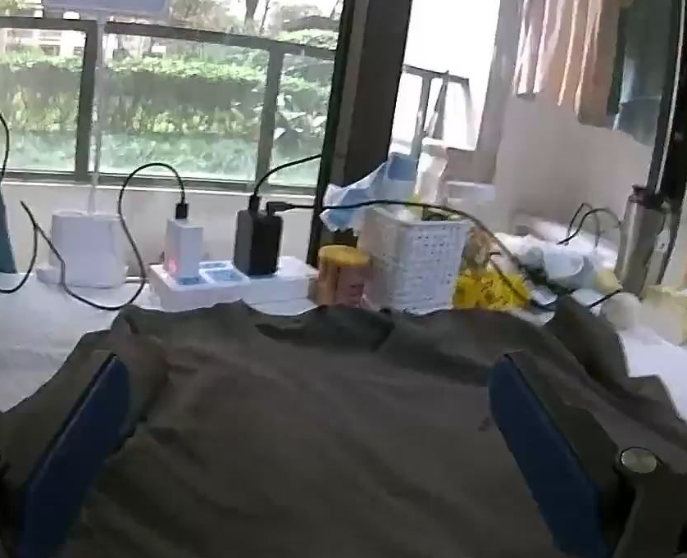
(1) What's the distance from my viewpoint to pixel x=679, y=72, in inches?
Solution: 34.5 inches.
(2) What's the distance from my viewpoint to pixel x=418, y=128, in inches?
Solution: 87.1 inches.
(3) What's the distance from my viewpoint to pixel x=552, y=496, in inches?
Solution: 3.3 inches.
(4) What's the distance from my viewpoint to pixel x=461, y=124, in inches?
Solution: 86.9 inches.
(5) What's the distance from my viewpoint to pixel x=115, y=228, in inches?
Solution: 20.3 inches.
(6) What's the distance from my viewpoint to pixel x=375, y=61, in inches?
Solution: 22.9 inches.
